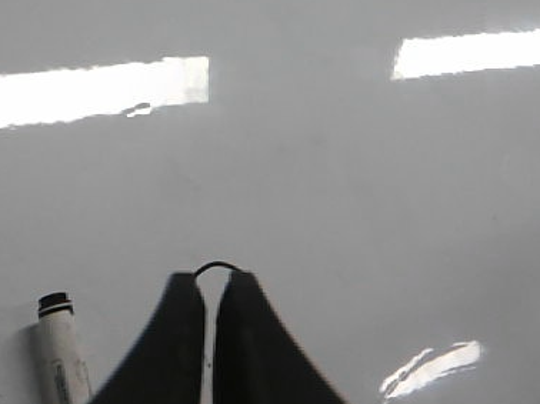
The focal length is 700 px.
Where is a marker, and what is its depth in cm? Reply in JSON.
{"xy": [67, 393], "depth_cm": 32.7}
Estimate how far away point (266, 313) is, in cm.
9.9
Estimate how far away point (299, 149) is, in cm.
45.1
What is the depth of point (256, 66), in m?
0.466
